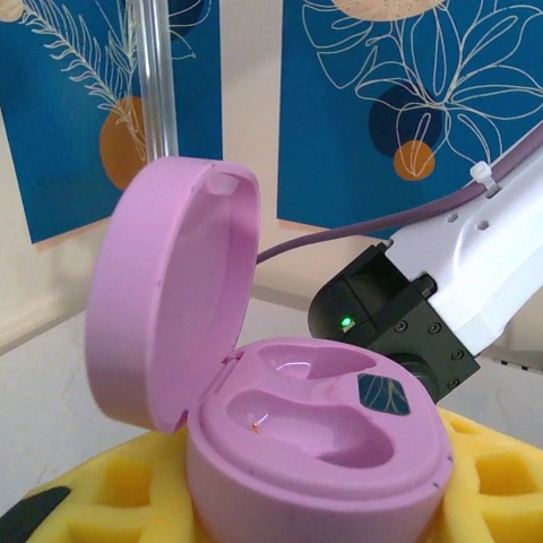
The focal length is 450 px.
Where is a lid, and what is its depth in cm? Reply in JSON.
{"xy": [144, 370], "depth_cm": 5.6}
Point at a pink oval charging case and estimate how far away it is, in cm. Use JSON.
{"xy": [319, 441], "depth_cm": 7.1}
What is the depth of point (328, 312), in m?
0.236
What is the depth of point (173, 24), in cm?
73.9
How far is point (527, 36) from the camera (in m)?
0.559
